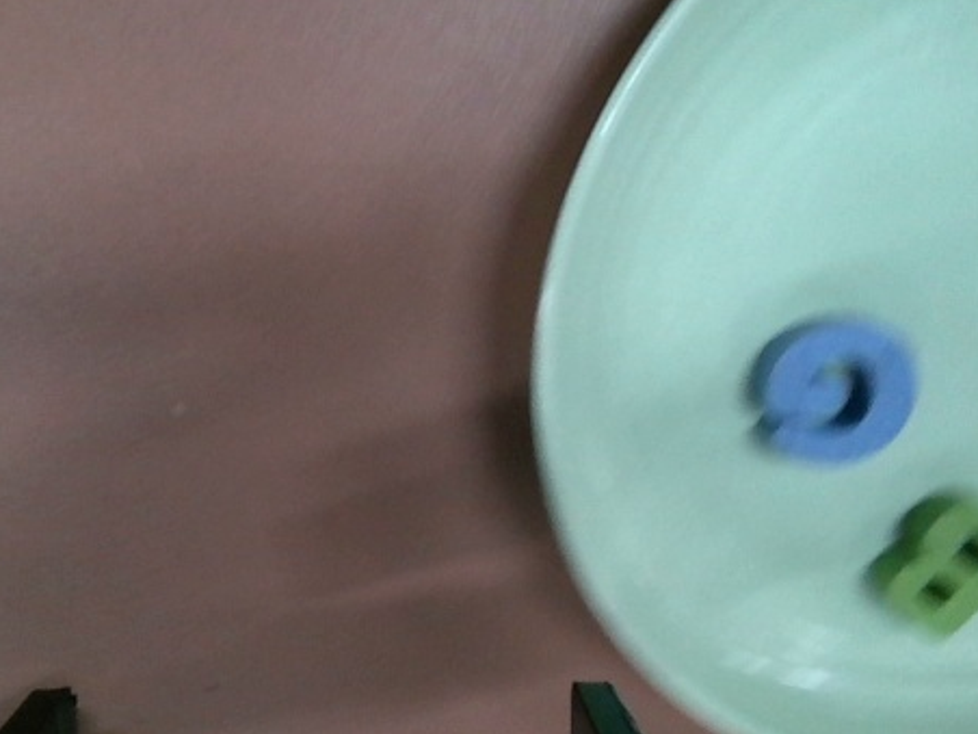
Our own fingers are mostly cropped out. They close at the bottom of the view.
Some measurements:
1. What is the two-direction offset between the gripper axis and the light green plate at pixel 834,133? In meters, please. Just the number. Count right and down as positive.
(0.101, -0.111)
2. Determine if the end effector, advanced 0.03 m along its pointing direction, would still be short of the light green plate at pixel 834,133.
no
